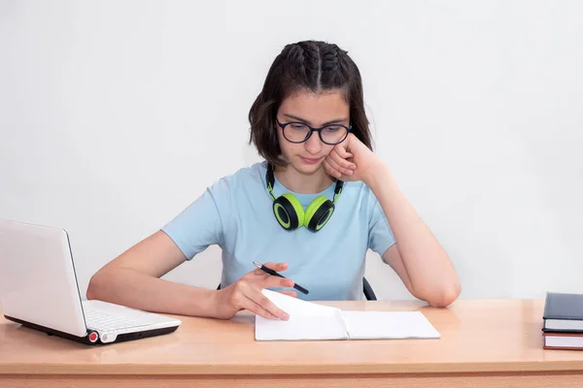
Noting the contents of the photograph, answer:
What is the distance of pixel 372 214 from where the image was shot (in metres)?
2.09

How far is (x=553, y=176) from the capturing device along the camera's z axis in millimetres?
3107

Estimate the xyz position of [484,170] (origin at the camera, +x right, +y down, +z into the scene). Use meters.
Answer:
(0.86, -0.11, 3.10)

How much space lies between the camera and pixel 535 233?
3127 millimetres

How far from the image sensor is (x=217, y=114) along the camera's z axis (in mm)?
3041

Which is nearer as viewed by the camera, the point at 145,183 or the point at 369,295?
the point at 369,295

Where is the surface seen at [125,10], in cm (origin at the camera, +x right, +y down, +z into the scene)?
(-71, -79, 298)

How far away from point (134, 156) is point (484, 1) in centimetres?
167

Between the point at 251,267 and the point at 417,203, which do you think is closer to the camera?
the point at 251,267

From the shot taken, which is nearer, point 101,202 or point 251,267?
point 251,267

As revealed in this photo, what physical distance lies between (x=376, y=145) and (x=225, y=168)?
0.68 metres

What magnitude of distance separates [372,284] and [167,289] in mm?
1601

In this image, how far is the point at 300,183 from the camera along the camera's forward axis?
207 centimetres

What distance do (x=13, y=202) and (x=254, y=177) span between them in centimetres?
146

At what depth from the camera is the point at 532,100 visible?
3072mm

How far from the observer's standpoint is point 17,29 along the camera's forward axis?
9.78 feet

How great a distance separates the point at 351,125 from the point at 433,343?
0.80 m

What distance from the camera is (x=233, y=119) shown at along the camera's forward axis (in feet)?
10.0

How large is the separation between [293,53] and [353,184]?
0.45 m

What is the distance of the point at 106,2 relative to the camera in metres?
2.98

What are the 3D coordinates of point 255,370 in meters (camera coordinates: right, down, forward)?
(-0.07, 0.32, 1.27)
